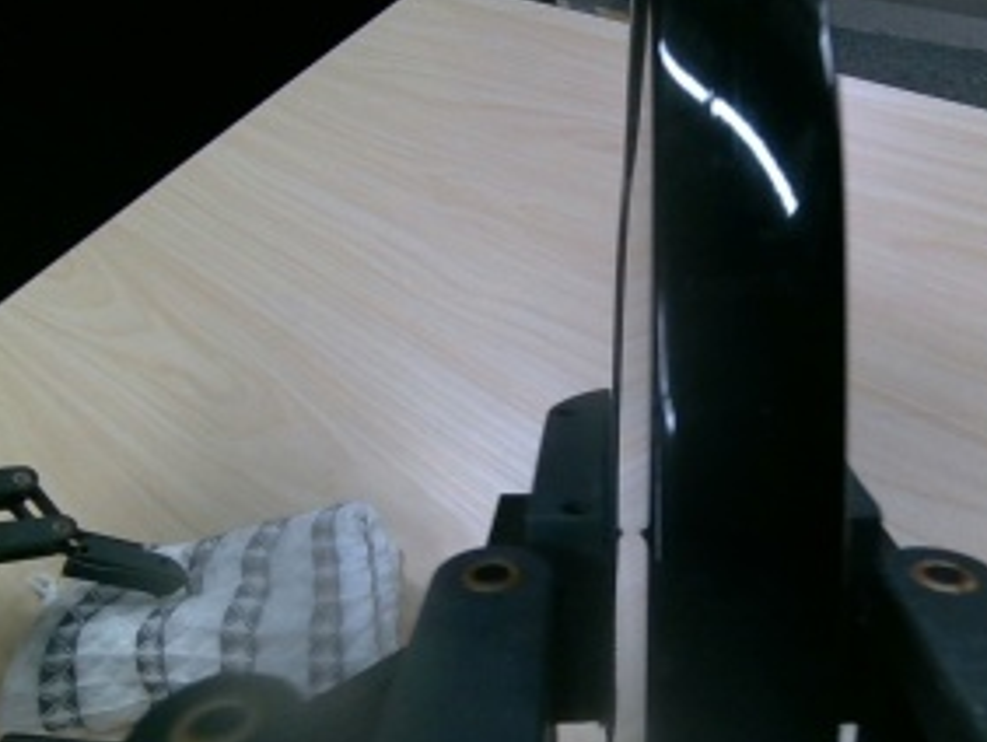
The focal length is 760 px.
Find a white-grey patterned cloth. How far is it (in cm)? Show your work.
Position in the image: (281, 610)
Edges: (7, 673), (399, 582)
Size in pixels = √((399 − 7)² + (673 − 582)²) = 402 px
Physical size ≈ 14.9 cm
Depth = focal length × physical size ÷ size in pixels = 760 × 14.9 ÷ 402 = 28.2 cm
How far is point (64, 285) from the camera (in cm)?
45.6
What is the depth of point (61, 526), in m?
0.27
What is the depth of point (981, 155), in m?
0.38
